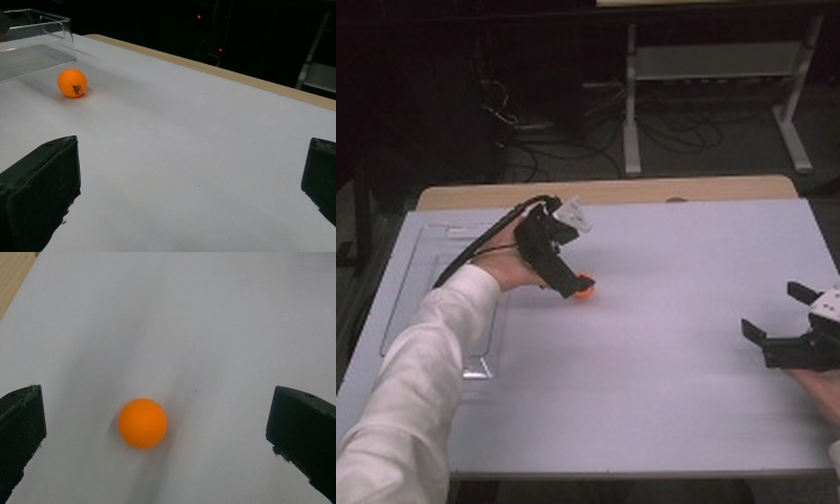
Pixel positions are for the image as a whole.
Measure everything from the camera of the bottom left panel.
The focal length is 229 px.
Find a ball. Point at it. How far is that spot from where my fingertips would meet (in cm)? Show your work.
Where the fingertips would meet: pixel (154, 393), depth ~ 11.4 cm
Ball: pixel (142, 423), depth ~ 17.6 cm
Ahead = object depth - fingertip depth = 17.6 - 11.4 = 6.2 cm
Right of the fingertips ~ -0.4 cm
Down from the fingertips ~ 2.8 cm
Distance = sqrt(ahead**2 + right**2 + down**2) = sqrt(6.2**2 + (-0.4)**2 + 2.8**2) = 6.8 cm
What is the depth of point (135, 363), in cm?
23.2
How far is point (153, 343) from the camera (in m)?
0.235
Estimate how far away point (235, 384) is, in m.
0.206
